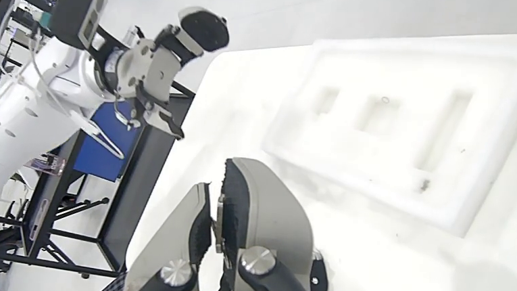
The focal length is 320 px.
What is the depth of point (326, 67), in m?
0.496
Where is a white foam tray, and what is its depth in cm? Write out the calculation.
Location: (415, 125)
Opposite edges: (367, 195), (434, 38)
Apparent span = √((434 - 367)² + (195 - 38)²) = 171 px
True span ≈ 21.2 cm
Distance from the camera = focal length × true span / apparent span = 320 × 21.2 / 171 = 39.7 cm
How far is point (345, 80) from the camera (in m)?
0.465
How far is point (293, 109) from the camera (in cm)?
52.3
